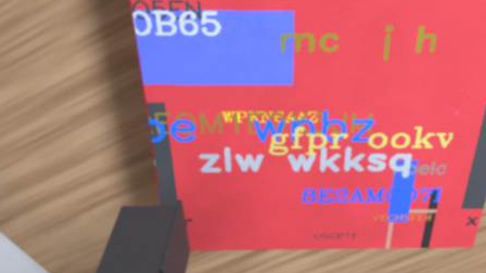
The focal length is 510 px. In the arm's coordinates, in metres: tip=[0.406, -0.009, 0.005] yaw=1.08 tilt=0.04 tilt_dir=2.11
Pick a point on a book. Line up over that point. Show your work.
Book: pixel (334, 7)
Where the gripper would land: (321, 41)
Gap right in the image: about 0.005 m
Gap up in the image: about 0.013 m
Image right, in the arm's axes = (cos(yaw), sin(yaw)) = (cos(1.08), sin(1.08)) = (0.471, 0.882)
Image up, in the arm's axes = (-sin(yaw), cos(yaw)) = (-0.882, 0.471)
Move = gap right * image right + gap up * image up = 0.005 * (0.471, 0.882) + 0.013 * (-0.882, 0.471) = (-0.009, 0.011) m
Target = tip + move = (0.406, -0.009) + (-0.009, 0.011) = (0.397, 0.002) m
Distance to move = sqrt((-0.009)^2 + 0.011^2) = 0.014 m
Already lined up (within 0.02 m)? 0.014 < 0.02, so yes
